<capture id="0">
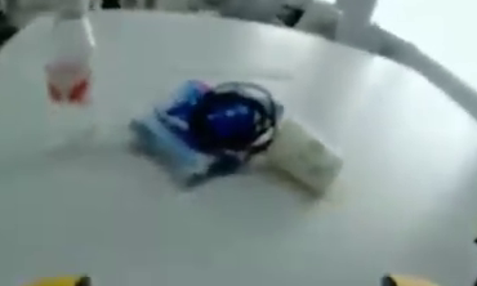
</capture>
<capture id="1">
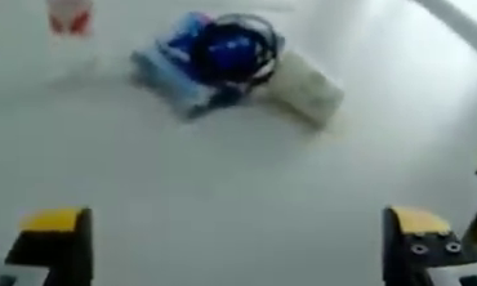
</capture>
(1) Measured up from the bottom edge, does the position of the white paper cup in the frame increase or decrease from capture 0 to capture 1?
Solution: Increase.
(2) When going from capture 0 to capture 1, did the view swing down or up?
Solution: Down.
